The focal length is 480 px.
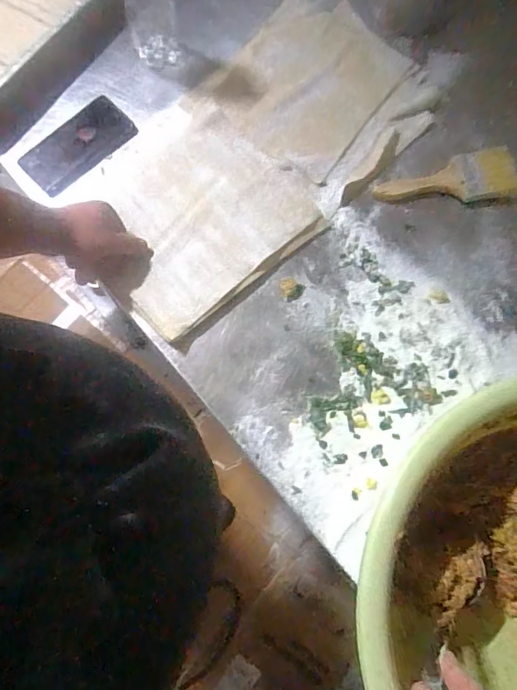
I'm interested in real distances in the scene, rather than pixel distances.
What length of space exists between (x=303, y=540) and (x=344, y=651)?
0.27 m

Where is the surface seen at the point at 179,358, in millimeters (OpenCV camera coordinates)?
(-102, 17, 620)

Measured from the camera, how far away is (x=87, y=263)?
594mm

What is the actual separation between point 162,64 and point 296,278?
15.54 inches

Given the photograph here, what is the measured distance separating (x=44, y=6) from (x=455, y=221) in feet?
2.29

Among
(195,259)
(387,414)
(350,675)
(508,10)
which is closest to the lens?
(387,414)

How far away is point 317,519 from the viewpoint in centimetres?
56.2

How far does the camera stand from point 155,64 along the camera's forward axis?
741 mm

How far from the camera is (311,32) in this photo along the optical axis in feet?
2.48

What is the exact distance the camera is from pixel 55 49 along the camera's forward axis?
0.73 metres

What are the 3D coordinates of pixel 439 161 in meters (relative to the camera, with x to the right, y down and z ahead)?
(0.257, -0.259, 0.702)

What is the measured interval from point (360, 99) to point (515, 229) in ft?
0.96

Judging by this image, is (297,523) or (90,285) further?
(297,523)

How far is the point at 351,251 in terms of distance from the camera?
0.66 meters

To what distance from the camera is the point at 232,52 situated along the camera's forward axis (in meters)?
0.75

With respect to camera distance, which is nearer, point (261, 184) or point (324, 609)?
point (261, 184)

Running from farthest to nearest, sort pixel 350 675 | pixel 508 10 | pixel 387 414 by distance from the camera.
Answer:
1. pixel 350 675
2. pixel 508 10
3. pixel 387 414

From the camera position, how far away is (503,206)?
0.69 m

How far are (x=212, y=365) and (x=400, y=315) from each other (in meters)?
0.25

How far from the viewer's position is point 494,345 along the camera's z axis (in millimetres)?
622

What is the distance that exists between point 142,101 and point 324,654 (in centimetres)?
124.6

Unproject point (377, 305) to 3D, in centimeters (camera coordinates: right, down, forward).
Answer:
(15.5, -5.2, 63.6)
